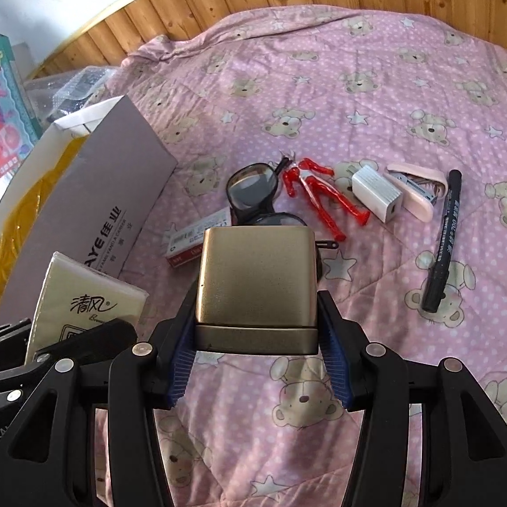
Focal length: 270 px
Operator: For a 3.5 cm opening, is the gold box near x=255, y=303 narrow enough? Return a boolean.
Robot: false
Operator: For the log: distance between the gold box near x=255, y=303 and the white cardboard box near x=95, y=211 (cm)? Reply in plain English.
Robot: The distance is about 22.5 cm.
Operator: Can you tell how far the white cardboard box near x=95, y=211 is from the camera (cm)? Reply in plain English.
Robot: It's 24.5 cm away.
